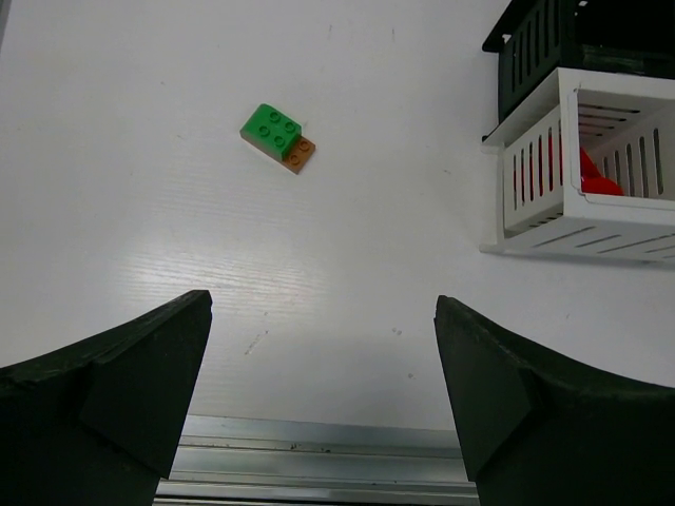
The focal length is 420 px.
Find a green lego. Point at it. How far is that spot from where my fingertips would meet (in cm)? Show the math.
Where the fingertips would meet: pixel (320, 303), depth ~ 14.9 cm
Green lego: pixel (270, 131), depth ~ 35.9 cm
Forward = object depth - fingertip depth = 35.9 - 14.9 = 21.0 cm
Right of the fingertips ~ -5.2 cm
Down from the fingertips ~ -12.6 cm
Distance = sqrt(forward**2 + right**2 + down**2) = sqrt(21.0**2 + (-5.2)**2 + (-12.6)**2) = 25.0 cm
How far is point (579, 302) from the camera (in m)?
0.389
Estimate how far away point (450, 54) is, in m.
0.418
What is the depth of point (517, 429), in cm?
8.1
